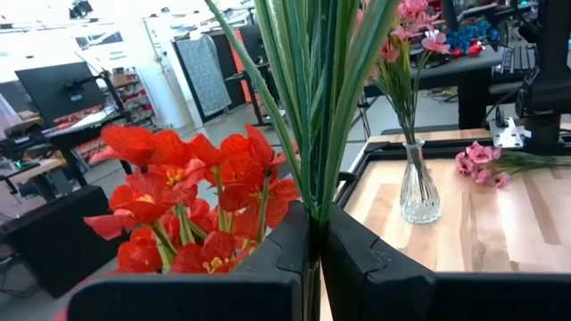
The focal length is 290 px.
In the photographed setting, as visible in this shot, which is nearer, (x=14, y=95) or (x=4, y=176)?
(x=4, y=176)

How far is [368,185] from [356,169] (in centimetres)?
6.5

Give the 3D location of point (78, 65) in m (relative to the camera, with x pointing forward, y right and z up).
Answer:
(2.722, -1.991, 0.933)

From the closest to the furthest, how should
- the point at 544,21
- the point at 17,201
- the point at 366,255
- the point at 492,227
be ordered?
1. the point at 366,255
2. the point at 492,227
3. the point at 544,21
4. the point at 17,201

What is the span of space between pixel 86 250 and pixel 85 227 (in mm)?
168

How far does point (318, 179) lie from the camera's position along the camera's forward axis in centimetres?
9.6

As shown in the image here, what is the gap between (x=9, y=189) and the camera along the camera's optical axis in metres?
2.015

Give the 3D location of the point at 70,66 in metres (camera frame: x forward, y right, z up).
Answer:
(2.659, -2.020, 0.903)

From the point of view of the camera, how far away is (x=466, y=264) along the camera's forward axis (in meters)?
0.407

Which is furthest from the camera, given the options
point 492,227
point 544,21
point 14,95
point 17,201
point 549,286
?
point 14,95

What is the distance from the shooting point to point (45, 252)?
1938mm

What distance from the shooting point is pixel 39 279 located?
6.326 feet

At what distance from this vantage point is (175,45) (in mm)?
5271

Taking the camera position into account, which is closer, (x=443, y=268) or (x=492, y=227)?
(x=443, y=268)

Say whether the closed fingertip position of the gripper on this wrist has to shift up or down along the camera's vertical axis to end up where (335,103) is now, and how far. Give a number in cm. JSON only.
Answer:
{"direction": "up", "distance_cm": 3.7}

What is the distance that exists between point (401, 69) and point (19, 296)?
295.1 centimetres

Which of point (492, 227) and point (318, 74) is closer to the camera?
point (318, 74)

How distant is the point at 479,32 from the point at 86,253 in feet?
8.915

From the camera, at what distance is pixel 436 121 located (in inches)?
114.29

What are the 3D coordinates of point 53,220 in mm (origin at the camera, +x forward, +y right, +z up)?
(1975, -1617, -396)

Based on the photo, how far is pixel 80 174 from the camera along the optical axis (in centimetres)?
269.7

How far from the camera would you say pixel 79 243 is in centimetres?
210.9

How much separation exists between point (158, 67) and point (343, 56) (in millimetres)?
5921

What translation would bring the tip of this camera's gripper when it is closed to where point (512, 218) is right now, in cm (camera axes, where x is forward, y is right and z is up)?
(35.1, 35.1, -7.0)

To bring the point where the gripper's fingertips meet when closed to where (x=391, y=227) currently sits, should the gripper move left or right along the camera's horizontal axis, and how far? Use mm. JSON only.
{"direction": "right", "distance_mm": 175}

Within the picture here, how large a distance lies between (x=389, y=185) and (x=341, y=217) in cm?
59.8

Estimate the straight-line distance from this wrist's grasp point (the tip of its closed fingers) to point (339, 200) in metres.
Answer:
0.528
